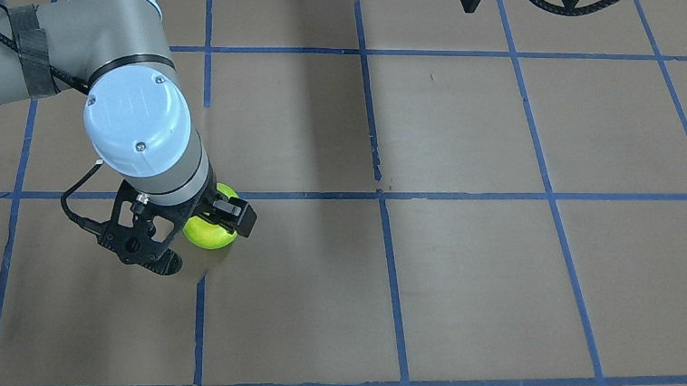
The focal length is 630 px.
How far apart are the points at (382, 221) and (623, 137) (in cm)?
39.9
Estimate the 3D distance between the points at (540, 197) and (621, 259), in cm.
12.5
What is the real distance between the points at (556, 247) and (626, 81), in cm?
32.3
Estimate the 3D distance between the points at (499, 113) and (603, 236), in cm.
21.4
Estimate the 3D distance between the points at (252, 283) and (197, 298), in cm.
7.2
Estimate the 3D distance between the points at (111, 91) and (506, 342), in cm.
59.7
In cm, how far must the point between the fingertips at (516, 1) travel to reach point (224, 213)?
35.0
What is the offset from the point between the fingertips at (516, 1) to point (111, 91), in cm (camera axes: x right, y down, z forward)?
-33.6, 8.0, -7.4
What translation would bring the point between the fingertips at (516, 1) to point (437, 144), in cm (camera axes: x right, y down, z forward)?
3.4, 14.9, 35.7
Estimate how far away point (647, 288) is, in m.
0.824
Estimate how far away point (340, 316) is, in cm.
78.1
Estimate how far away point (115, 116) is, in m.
0.467
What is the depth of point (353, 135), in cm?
90.9
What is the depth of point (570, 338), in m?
0.780
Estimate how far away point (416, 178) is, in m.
0.879
